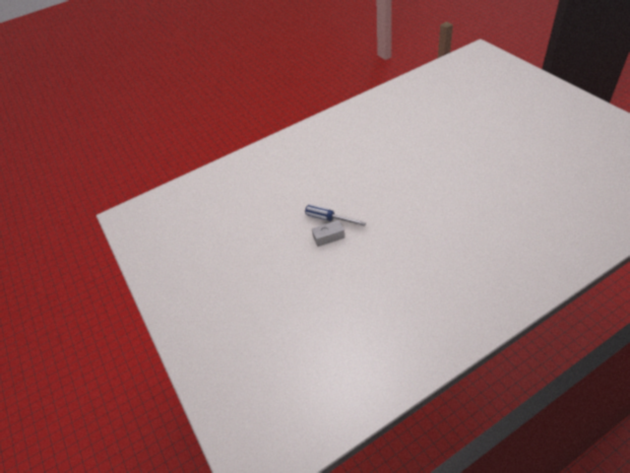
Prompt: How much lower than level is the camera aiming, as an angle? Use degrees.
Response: 48°.

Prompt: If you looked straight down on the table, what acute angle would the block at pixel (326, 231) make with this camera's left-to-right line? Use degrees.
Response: 18°.

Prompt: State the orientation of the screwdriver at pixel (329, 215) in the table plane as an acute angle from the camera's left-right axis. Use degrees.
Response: 24°.

